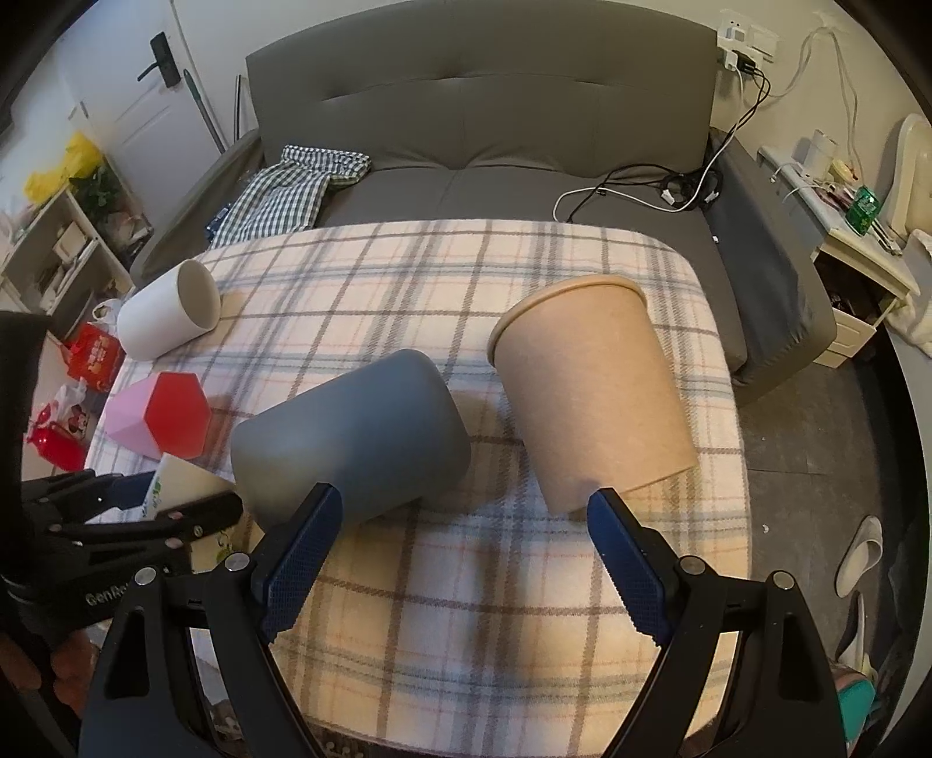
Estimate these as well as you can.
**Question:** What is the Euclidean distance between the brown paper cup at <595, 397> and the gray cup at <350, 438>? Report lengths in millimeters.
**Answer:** 98 millimeters

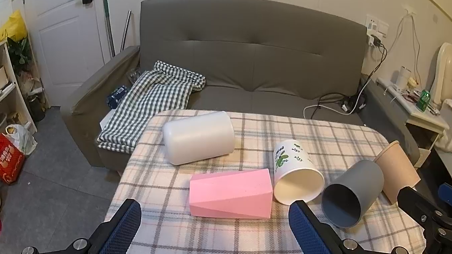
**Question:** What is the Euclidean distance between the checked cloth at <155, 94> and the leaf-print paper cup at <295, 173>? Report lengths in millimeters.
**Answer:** 674 millimeters

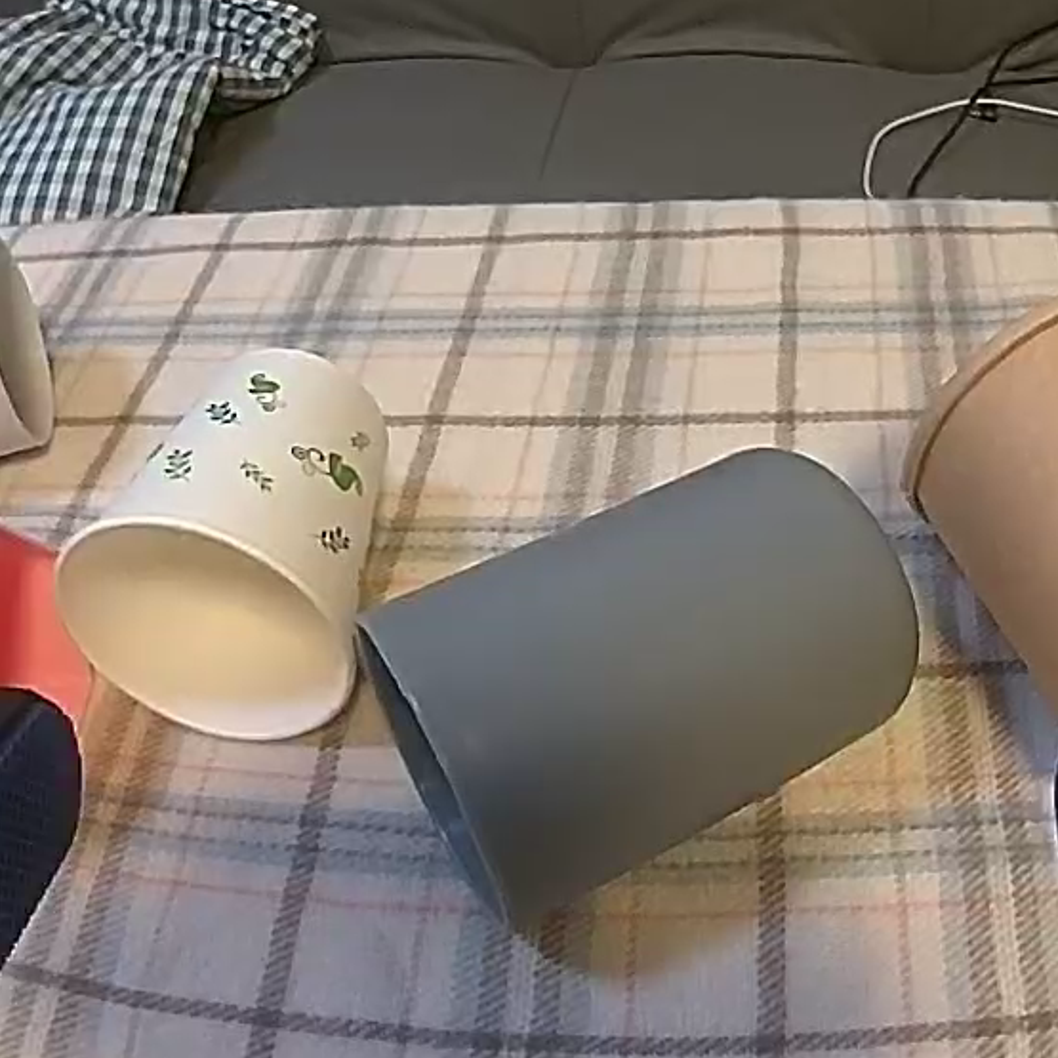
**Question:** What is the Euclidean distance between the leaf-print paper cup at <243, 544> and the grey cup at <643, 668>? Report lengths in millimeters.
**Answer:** 87 millimeters

